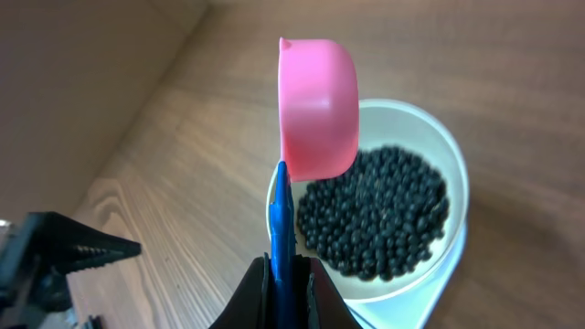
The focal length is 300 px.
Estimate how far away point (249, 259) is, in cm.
40.0
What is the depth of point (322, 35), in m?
0.51
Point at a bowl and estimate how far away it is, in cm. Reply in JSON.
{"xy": [397, 123], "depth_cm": 26.0}
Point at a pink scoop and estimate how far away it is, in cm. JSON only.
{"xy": [317, 79], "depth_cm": 12.5}
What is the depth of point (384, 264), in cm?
24.9
